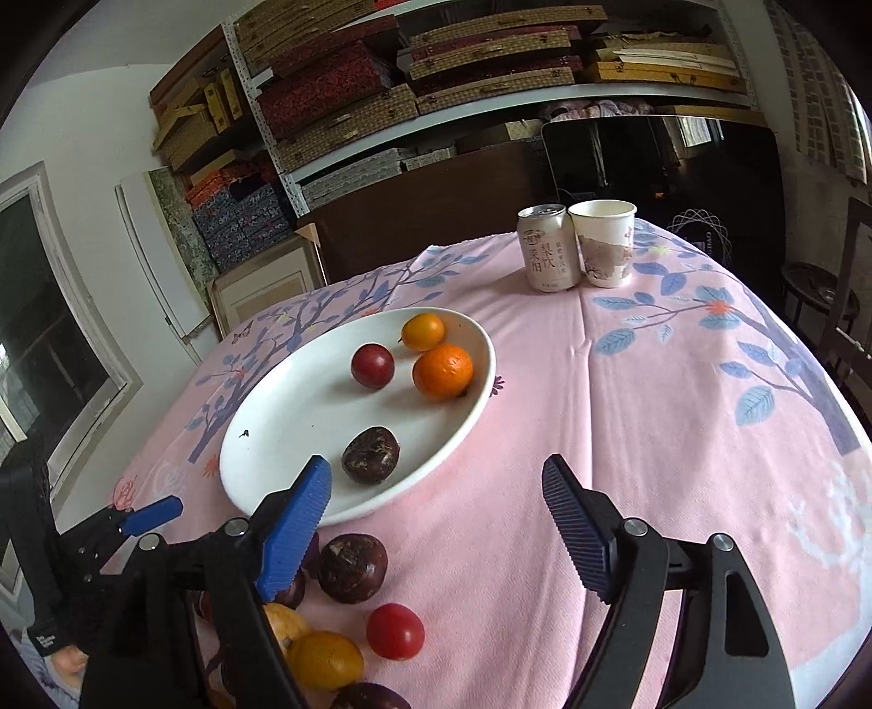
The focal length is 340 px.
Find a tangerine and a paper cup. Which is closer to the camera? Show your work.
Tangerine: at (443, 370), depth ≈ 24.2 cm
Paper cup: at (604, 222), depth ≈ 27.3 cm
Comparison: 24.2 < 27.3
Closer: tangerine
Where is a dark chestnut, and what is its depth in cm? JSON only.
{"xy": [352, 569], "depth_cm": 15.4}
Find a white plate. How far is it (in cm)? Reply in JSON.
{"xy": [307, 407], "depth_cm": 31.7}
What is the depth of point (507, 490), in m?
0.192
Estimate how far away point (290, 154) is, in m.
0.962
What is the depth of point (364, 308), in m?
0.482
